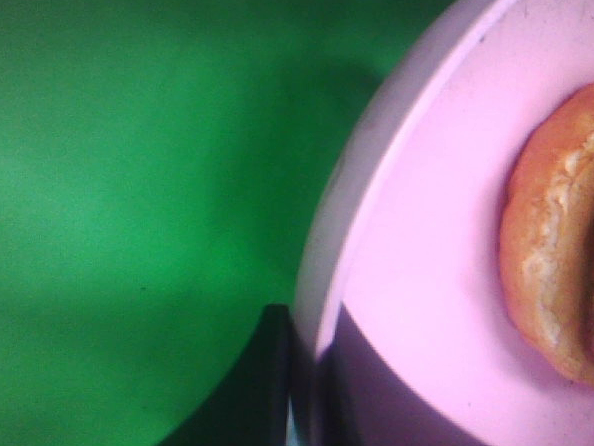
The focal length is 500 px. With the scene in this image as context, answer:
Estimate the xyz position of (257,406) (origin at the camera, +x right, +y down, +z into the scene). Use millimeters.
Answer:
(-6, 27, 75)

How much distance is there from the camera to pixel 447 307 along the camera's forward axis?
14.5cm

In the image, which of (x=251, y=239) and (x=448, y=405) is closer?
(x=448, y=405)

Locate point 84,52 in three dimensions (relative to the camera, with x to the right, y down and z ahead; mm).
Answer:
(-74, -60, 174)

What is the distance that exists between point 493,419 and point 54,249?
16.1 centimetres

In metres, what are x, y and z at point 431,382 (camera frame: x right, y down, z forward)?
(0.038, 0.045, 0.144)

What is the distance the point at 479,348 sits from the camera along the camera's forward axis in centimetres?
15.4

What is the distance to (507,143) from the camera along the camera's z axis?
0.464 feet

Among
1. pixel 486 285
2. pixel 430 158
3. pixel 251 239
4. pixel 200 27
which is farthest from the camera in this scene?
pixel 251 239

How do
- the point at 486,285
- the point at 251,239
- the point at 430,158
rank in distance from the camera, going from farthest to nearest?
the point at 251,239 → the point at 486,285 → the point at 430,158

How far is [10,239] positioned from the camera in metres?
0.176

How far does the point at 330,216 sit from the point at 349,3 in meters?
0.179

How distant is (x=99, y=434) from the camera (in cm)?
21.9

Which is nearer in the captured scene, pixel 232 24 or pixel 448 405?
pixel 448 405

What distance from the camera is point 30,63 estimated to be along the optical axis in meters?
0.165

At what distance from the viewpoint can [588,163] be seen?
138mm

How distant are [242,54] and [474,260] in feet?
0.422

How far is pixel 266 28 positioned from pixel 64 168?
10.2 cm

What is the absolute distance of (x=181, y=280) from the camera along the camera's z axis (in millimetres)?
223

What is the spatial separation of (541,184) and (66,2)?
0.161 metres

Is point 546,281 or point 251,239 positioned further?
point 251,239

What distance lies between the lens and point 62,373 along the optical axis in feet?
0.658

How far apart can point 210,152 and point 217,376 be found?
113 millimetres
